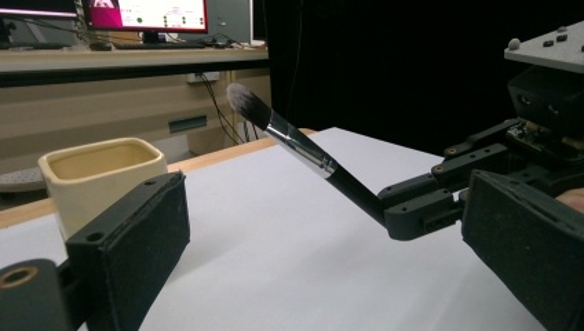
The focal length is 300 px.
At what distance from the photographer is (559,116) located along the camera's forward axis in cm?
15.6

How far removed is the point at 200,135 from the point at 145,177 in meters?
1.88

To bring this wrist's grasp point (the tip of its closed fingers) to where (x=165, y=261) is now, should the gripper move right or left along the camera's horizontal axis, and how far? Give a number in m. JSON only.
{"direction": "left", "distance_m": 0.045}

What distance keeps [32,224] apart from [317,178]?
1.202ft

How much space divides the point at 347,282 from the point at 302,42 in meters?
1.42

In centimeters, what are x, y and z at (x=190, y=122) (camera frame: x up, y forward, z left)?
(23.0, 159.9, 53.9)

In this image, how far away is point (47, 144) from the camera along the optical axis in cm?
119.5

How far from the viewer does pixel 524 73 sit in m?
0.17

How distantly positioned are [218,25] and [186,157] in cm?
221.7

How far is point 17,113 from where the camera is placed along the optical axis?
1101mm

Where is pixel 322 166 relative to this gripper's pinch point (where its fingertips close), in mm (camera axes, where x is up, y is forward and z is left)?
(6, 43, -6)

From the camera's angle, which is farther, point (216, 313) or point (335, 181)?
point (216, 313)

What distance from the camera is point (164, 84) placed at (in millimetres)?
1429

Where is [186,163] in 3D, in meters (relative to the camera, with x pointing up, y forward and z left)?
(0.003, 0.556, 0.195)

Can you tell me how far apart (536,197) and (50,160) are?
310 mm

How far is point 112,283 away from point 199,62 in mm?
1268

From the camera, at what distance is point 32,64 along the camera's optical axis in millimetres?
1044

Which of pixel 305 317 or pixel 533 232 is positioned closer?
pixel 533 232

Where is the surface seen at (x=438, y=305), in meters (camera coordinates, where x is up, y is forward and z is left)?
(-0.117, 0.247, -0.123)

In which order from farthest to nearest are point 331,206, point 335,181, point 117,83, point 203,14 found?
point 203,14 → point 117,83 → point 331,206 → point 335,181

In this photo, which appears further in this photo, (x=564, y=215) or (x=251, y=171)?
(x=251, y=171)

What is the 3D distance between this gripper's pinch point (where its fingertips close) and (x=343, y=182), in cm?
5.4

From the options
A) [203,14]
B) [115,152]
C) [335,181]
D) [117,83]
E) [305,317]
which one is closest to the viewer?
[335,181]

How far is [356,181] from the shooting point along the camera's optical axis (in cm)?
16.9

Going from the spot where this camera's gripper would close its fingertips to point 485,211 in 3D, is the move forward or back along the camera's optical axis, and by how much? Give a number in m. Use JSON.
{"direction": "back", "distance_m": 0.029}

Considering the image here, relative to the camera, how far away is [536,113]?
170 mm

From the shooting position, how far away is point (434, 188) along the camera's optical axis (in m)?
0.19
